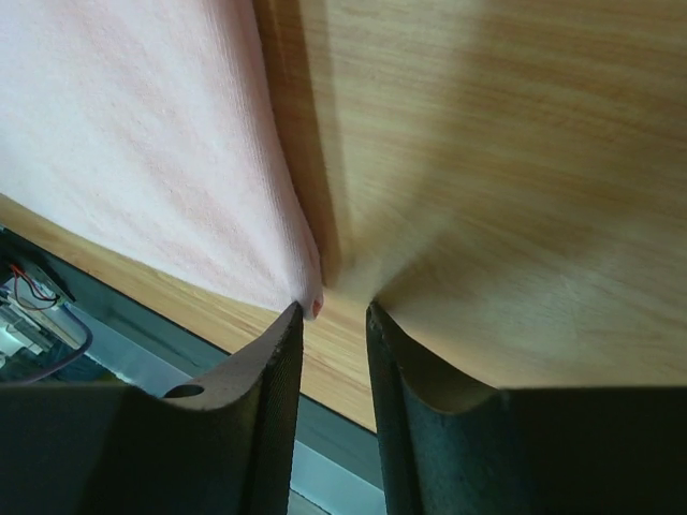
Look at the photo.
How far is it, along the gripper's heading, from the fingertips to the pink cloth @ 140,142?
Along where the gripper points, the separation between its tips and the pink cloth @ 140,142 is 2.1 centimetres.
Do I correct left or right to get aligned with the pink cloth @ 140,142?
For alignment with the pink cloth @ 140,142, the direction of travel is left.
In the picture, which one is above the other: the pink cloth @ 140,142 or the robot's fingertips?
The pink cloth @ 140,142 appears above the robot's fingertips in the picture.
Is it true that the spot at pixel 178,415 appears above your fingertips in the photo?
No.
